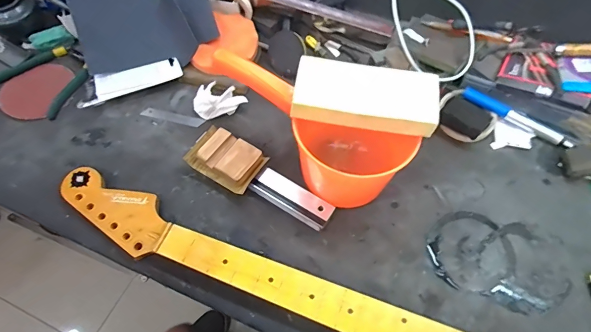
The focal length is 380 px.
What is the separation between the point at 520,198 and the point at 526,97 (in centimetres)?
15.9

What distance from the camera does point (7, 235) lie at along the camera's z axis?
52.11 inches

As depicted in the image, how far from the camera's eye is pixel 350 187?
522 mm

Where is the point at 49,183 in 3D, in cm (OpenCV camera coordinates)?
(-36.3, 2.6, 55.8)

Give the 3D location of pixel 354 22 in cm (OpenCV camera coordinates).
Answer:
(10.4, -25.1, 66.3)

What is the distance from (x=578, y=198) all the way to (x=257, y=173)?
0.47 metres

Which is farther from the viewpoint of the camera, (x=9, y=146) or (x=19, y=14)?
(x=19, y=14)

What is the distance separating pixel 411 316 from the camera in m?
0.45

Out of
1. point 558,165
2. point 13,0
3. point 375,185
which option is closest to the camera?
point 375,185

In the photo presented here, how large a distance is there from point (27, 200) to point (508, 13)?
0.81 metres

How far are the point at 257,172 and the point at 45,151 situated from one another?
1.092ft

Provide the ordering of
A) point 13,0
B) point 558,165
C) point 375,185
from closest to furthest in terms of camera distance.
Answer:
point 375,185, point 558,165, point 13,0

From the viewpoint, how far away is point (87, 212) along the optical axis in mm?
528

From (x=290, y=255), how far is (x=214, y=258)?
0.10 meters

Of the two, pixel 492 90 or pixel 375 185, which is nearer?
pixel 375 185

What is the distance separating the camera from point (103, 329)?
46.30 inches

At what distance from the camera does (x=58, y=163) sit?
1.875 ft

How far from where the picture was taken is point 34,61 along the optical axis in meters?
0.67

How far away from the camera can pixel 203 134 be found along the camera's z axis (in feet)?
1.87

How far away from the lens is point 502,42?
0.59 meters

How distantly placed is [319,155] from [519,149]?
31.7 cm

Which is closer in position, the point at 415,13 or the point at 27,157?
the point at 27,157

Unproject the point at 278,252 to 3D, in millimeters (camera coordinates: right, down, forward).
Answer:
(-24, 119, 518)
